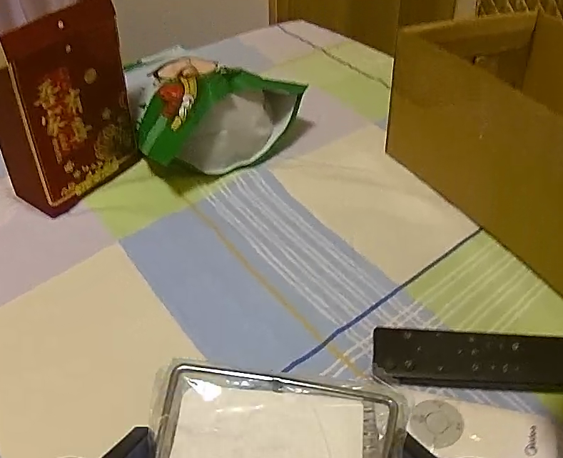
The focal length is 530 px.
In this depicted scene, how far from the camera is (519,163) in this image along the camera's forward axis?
0.34 m

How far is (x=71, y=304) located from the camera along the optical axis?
13.57 inches

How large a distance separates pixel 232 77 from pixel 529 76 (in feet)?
1.05

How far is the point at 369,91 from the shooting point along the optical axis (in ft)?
1.87

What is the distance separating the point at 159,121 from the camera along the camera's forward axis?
0.43 meters

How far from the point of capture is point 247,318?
336 mm

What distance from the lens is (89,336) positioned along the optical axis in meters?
0.32

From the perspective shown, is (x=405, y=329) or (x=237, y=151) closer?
(x=405, y=329)

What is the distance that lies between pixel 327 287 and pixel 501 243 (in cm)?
14.6

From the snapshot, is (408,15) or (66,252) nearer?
(66,252)

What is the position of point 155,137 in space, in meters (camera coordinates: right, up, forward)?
(-0.103, 0.078, 0.431)

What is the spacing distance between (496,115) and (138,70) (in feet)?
1.10

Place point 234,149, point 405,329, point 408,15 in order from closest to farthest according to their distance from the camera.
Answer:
point 405,329, point 234,149, point 408,15

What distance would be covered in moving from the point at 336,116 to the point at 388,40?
49.6 centimetres

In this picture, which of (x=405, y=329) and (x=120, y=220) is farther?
(x=120, y=220)

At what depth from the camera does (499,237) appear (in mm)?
389

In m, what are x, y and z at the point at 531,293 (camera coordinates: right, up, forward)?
(0.180, -0.041, 0.353)

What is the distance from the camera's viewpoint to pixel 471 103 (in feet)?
1.19

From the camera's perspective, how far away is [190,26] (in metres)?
0.94

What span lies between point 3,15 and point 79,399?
4.018 feet

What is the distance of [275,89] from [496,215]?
0.22 metres

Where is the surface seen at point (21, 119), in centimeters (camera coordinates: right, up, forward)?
(-18.7, 8.5, 35.0)

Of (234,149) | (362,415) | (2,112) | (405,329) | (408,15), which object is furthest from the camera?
(408,15)
